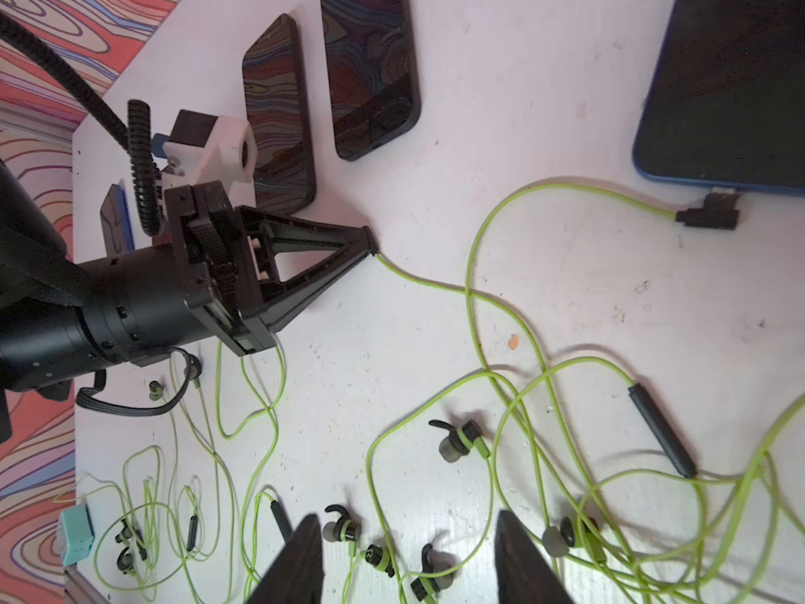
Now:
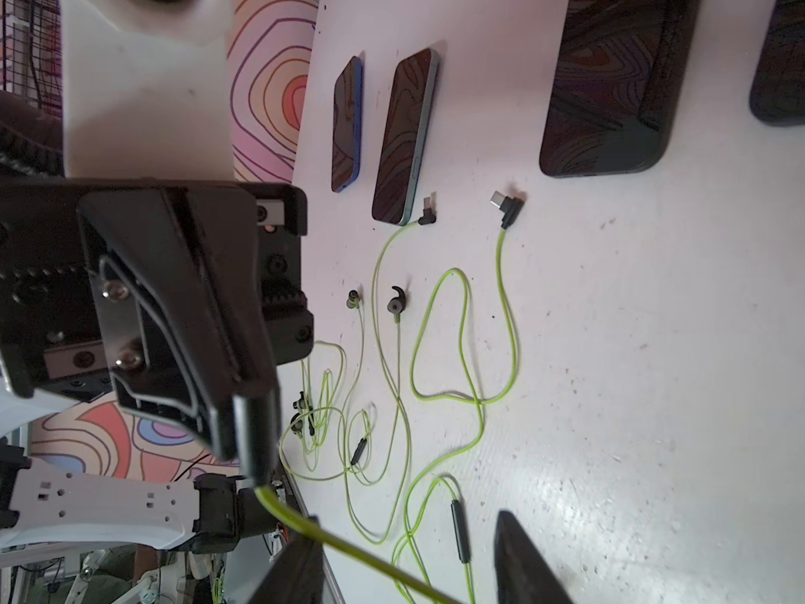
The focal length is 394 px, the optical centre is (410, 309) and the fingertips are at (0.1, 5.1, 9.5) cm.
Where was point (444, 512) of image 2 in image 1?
[269, 521]
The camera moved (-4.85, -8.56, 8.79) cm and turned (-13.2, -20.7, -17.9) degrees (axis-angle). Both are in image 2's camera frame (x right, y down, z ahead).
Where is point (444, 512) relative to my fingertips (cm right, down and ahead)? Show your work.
In image 1: (269, 521)
Lens distortion: small
Corrected for the turn = (269, 521) rotated by (13.2, 20.7, 17.9) degrees = (384, 381)
Shift in y = 381 - 512 = -131 px
Pixels from centre = 381 - 309 = 72 px
Depth = (focal length * move down - pixels from centre * move ahead) / shift = (394 * (-8.56) - 72 * 8.79) / (-131) = (-3372.64 - 632.88) / (-131) = -4005.52 / (-131) = 30.6 cm
Right of the camera ≈ 2.6 cm
Down from the camera ≈ 14.7 cm
From the fingertips = (right, down, depth) - fingertips = (2.6, 14.7, 30.6) - (0.1, 5.1, 9.5) = (2.5, 9.6, 21.1) cm
Would closing now pinch that exact spot? no
